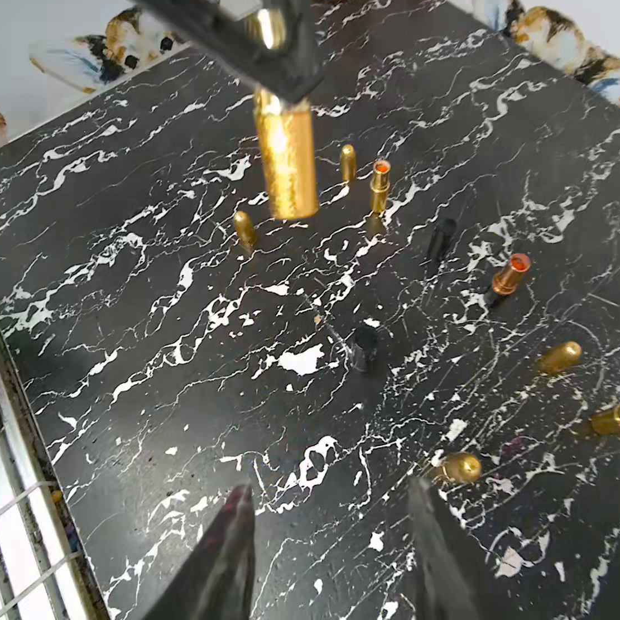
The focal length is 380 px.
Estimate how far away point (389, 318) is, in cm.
36.5
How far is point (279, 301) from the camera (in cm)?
37.8
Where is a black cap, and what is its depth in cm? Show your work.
Pixel: (363, 339)
Edges: (360, 371), (365, 326)
Size in pixels = sqrt((365 - 360)^2 + (371 - 326)^2) = 45 px
Physical size ≈ 3.7 cm
Depth = focal length * physical size / size in pixels = 380 * 3.7 / 45 = 31.2 cm
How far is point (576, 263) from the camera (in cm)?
37.8
